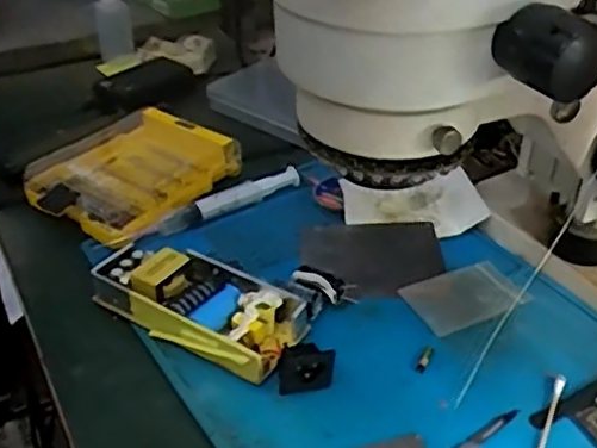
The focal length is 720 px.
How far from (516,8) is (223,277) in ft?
0.842

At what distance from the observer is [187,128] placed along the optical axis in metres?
0.581

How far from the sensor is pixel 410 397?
1.316 ft

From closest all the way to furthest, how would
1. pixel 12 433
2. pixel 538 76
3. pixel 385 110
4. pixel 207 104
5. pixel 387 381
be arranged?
pixel 538 76, pixel 385 110, pixel 387 381, pixel 207 104, pixel 12 433

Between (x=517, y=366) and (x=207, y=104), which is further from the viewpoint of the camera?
(x=207, y=104)

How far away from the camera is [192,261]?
0.461 meters

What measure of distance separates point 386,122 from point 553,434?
0.196m

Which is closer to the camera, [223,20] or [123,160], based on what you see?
[123,160]

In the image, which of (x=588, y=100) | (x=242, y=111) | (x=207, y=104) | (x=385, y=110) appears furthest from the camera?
(x=242, y=111)

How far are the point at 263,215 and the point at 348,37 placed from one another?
27.6 cm

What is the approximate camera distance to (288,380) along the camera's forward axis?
40.3 cm

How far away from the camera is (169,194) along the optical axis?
1.716ft

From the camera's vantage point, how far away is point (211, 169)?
1.819 feet

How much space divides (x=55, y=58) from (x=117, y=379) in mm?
392

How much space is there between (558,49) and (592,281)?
0.782 ft

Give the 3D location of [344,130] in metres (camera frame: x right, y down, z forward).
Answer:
(0.021, -0.042, 0.320)

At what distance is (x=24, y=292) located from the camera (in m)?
0.495

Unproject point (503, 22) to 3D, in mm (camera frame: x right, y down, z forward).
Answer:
(80, -79, 277)

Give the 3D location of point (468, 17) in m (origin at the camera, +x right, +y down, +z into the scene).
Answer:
(0.064, -0.078, 0.270)

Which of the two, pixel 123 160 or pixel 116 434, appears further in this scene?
pixel 123 160

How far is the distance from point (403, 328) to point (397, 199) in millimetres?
129

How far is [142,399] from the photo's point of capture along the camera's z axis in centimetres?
40.2

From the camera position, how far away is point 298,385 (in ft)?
1.318
